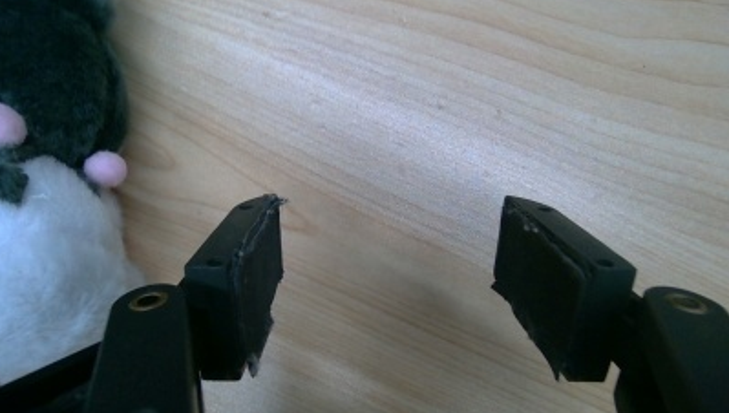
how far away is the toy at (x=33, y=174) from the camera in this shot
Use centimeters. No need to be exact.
9

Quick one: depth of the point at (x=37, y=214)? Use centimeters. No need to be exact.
8

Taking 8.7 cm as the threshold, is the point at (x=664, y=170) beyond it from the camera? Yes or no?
Yes

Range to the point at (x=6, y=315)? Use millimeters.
76

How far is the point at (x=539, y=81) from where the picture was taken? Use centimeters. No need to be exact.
14

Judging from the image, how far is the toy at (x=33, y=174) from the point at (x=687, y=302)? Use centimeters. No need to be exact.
13

